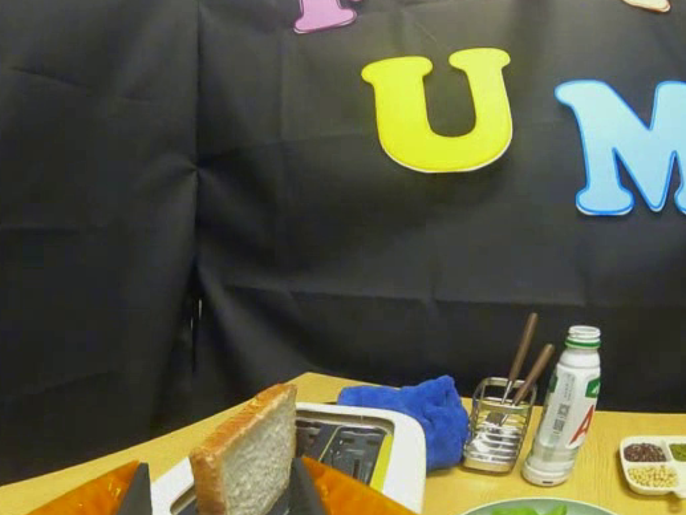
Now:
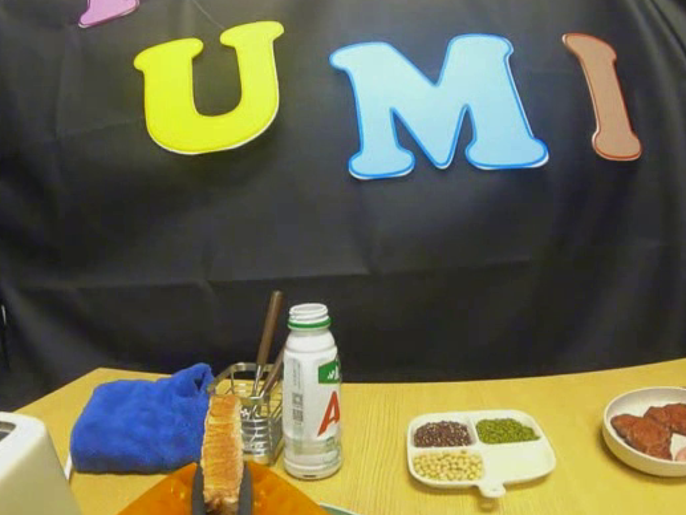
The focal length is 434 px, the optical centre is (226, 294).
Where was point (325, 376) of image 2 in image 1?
[590, 391]
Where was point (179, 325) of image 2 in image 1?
[398, 339]
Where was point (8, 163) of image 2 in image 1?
[223, 160]
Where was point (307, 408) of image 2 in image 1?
[569, 418]
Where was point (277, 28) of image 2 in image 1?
[504, 56]
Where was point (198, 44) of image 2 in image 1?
[427, 63]
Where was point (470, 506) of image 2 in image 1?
[664, 507]
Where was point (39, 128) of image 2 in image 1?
[260, 128]
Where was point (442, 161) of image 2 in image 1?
[656, 204]
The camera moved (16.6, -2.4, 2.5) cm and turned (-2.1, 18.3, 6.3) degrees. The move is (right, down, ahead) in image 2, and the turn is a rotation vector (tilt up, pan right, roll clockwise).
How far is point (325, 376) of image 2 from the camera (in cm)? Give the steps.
Same point in image 1: (590, 391)
Lens distortion: too large to triangulate
Depth by eye ≈ 39.0 cm
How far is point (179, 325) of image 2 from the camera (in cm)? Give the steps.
Same point in image 1: (398, 339)
Lens distortion: too large to triangulate
Depth by eye ≈ 83.8 cm
